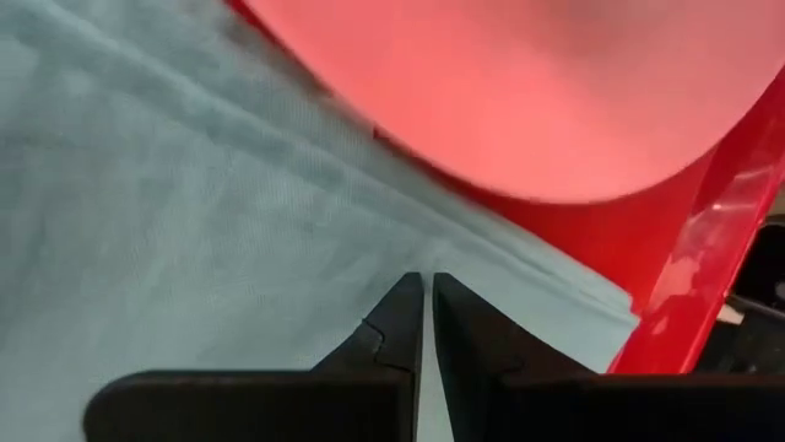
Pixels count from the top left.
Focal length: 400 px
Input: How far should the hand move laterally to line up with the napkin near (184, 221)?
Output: 62 mm left
